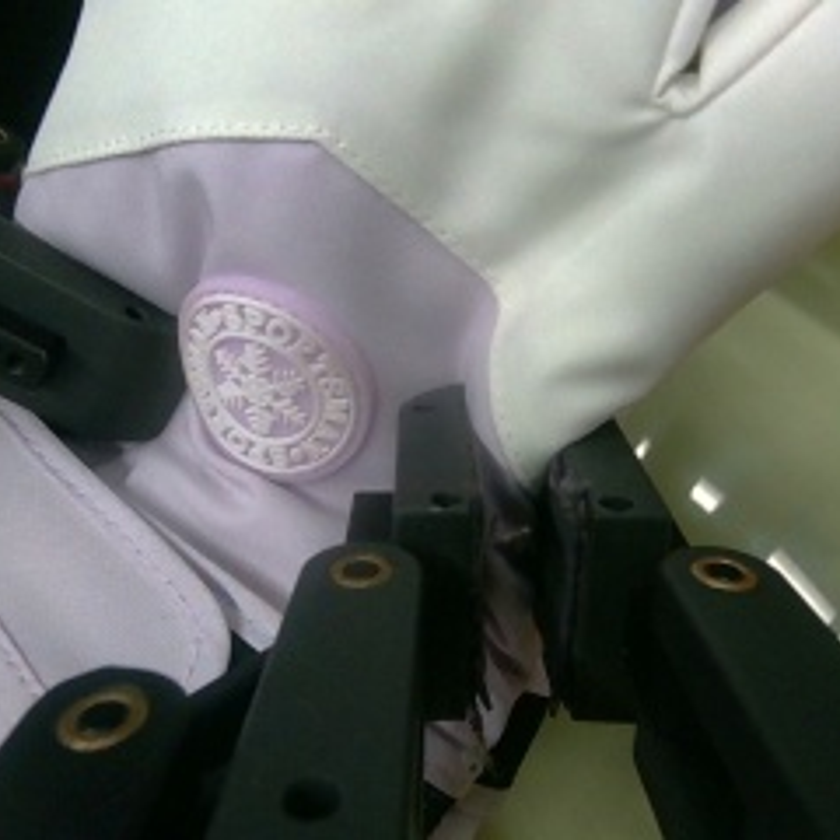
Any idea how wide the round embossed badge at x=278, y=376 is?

Roughly 2.9 centimetres.

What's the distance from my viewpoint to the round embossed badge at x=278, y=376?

9.7 centimetres from the camera.

